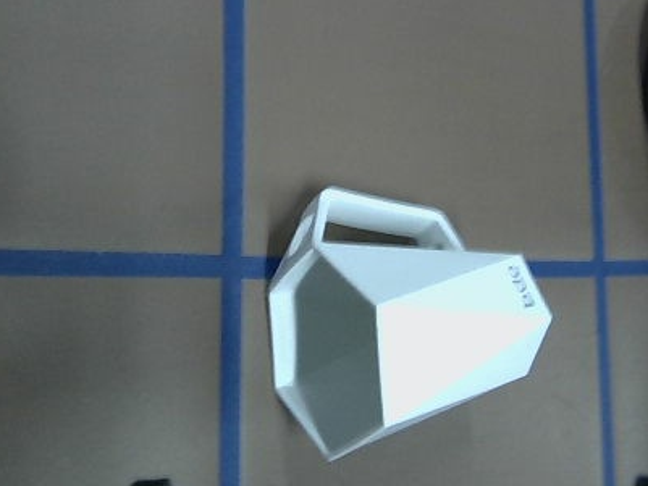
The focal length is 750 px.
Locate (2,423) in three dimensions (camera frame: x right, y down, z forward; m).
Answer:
(-0.114, 0.064, 0.273)

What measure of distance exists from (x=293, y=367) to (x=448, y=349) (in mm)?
70

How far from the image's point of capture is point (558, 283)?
42.6 cm

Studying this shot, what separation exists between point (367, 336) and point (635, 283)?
0.26 meters

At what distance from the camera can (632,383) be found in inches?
17.91

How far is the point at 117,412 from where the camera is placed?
295 mm

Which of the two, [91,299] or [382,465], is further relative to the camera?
[382,465]

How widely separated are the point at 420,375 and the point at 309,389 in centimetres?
5.6

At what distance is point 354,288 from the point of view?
277mm

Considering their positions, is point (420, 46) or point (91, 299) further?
point (420, 46)

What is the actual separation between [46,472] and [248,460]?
3.20 inches

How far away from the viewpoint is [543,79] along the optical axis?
42.8 centimetres

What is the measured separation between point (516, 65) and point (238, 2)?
0.17m

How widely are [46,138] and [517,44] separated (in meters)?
0.26

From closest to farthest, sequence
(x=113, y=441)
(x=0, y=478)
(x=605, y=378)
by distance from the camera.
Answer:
(x=0, y=478) < (x=113, y=441) < (x=605, y=378)

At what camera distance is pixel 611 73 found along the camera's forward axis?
0.46 meters

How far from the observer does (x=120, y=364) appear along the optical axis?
29.6 centimetres

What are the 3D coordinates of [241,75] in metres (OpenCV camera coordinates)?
(-0.036, -0.074, 0.328)

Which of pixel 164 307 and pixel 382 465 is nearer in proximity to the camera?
pixel 164 307

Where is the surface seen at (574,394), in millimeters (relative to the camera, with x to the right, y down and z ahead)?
(144, 87, 428)

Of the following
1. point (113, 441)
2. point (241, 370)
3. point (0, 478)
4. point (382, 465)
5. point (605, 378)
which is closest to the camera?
point (0, 478)

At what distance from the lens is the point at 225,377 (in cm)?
31.9

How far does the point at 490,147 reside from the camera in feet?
1.33
